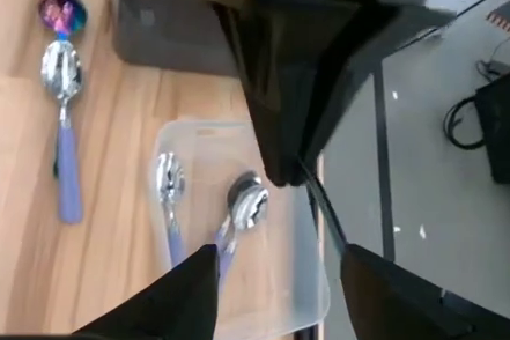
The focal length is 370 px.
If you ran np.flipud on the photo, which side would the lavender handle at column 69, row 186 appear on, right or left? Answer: left
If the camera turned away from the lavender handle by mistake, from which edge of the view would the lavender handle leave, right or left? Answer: left
